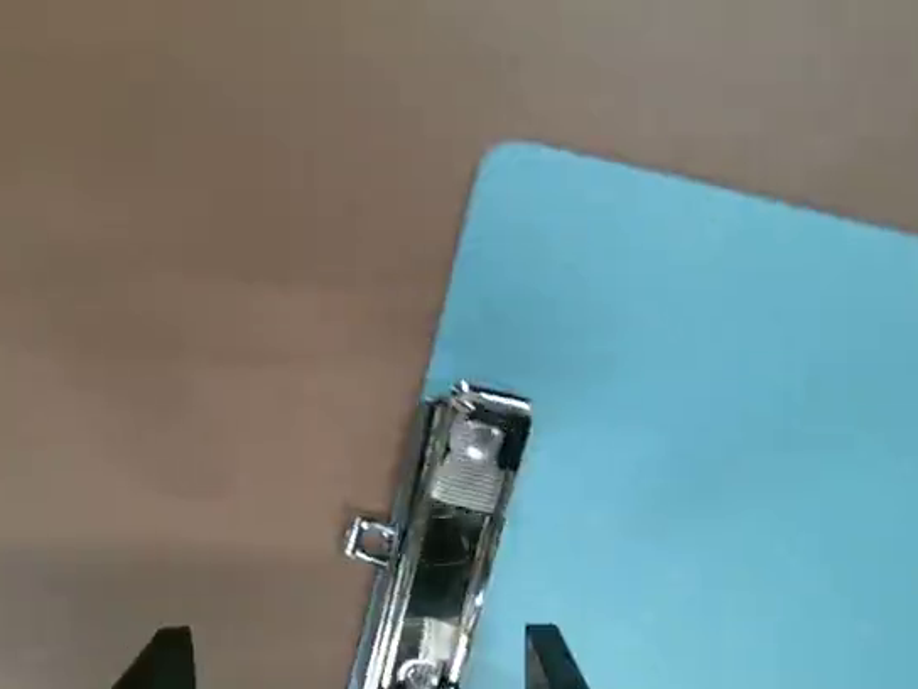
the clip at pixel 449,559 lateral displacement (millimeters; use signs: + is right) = +22
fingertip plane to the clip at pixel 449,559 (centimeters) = 2.0
